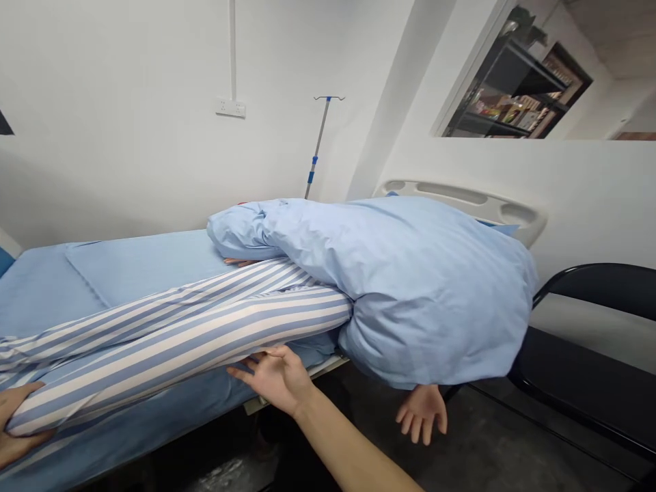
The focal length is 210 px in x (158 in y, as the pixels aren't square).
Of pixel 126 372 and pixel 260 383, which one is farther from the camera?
pixel 260 383

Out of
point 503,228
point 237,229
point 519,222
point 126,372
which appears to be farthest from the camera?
point 519,222

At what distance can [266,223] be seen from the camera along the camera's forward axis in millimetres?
639

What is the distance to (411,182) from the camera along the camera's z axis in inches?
59.09

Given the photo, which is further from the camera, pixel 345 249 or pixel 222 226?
pixel 222 226

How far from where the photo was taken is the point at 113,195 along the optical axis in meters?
1.187

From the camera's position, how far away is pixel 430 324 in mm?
435

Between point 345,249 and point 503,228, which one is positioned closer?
point 345,249

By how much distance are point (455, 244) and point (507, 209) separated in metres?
0.990

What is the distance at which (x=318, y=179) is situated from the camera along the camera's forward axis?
1581 mm

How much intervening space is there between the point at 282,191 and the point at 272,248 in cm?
105.8

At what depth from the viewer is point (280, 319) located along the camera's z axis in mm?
326

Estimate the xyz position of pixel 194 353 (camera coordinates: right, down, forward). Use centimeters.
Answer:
(-17.3, 18.6, 24.6)

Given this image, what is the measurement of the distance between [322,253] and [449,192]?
1.161 metres

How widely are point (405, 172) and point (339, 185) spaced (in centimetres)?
41.6

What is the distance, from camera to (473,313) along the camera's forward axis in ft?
1.502

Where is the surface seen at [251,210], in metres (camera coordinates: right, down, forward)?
(-0.281, -0.175, 0.736)

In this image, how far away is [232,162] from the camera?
53.78 inches

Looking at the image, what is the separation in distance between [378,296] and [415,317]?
7.8 centimetres

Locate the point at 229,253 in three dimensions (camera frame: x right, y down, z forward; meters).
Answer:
(-0.405, 0.038, 0.805)

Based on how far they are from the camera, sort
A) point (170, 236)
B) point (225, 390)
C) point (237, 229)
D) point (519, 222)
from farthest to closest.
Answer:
1. point (519, 222)
2. point (170, 236)
3. point (237, 229)
4. point (225, 390)

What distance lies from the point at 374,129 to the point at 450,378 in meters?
1.534

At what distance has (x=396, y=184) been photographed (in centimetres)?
157.8
